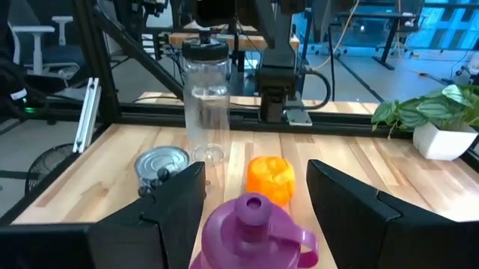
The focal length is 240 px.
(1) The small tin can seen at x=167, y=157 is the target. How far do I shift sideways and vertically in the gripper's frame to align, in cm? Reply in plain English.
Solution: Shift 13 cm left and 12 cm down.
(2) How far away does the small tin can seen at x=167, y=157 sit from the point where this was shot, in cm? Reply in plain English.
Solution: That's 39 cm.
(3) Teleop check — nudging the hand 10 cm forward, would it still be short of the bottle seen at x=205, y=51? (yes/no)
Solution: Yes
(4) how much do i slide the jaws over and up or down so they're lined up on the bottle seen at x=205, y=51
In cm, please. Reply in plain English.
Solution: Shift 6 cm left and 4 cm up.
